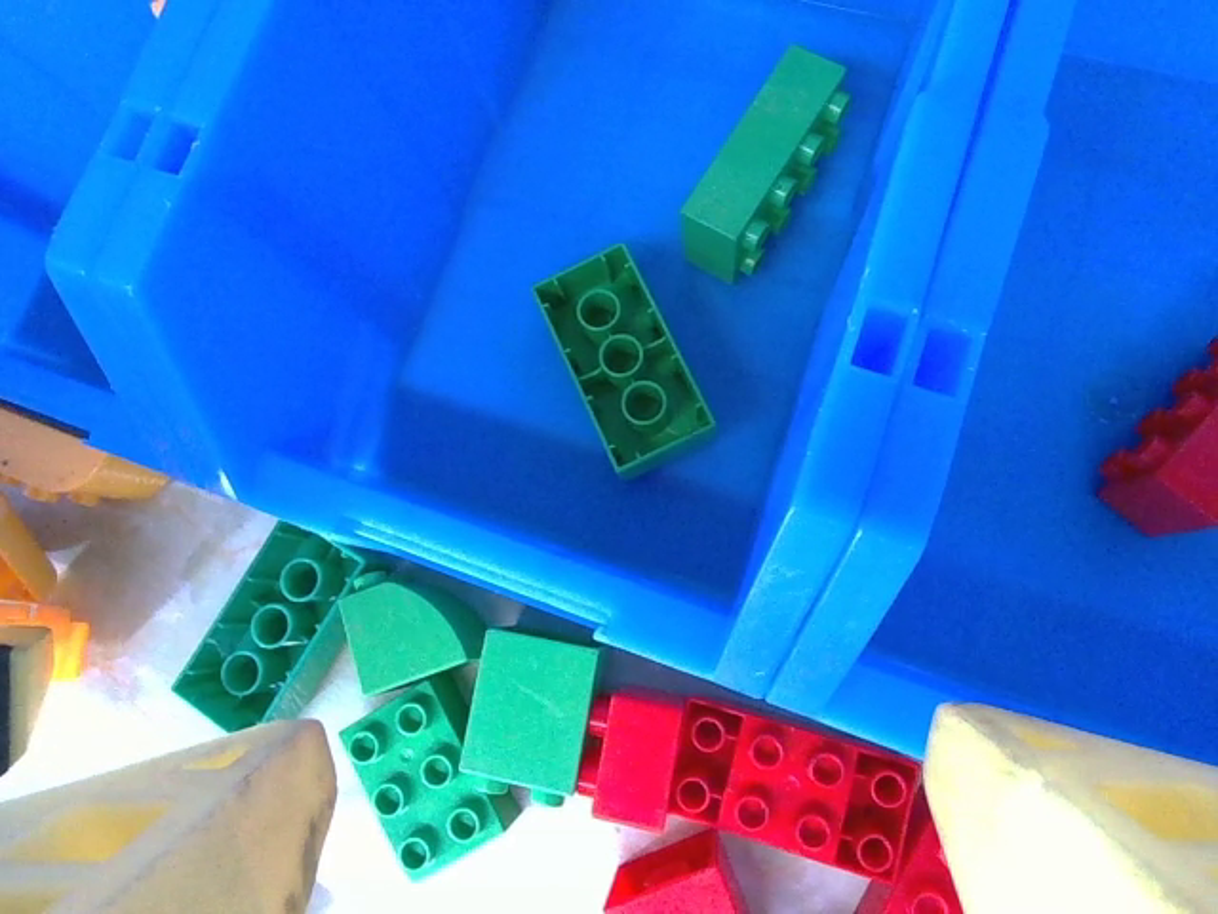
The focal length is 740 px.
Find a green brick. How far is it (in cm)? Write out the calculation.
Location: (432, 810)
Edges: (390, 702), (467, 851)
Apparent span = √((467 - 390)² + (851 - 702)²) = 168 px
Physical span ≈ 4.6 cm
Depth = focal length × physical span / apparent span = 740 × 4.6 / 168 = 20.3 cm
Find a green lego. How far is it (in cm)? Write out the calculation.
Location: (764, 166)
Edges: (700, 265), (834, 64)
Apparent span = √((834 - 700)² + (265 - 64)²) = 242 px
Physical span ≈ 7.0 cm
Depth = focal length × physical span / apparent span = 740 × 7.0 / 242 = 21.4 cm
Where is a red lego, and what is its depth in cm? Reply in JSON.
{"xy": [687, 876], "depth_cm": 18.5}
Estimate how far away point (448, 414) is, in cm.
24.6
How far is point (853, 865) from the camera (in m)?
0.192
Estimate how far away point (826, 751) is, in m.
0.197
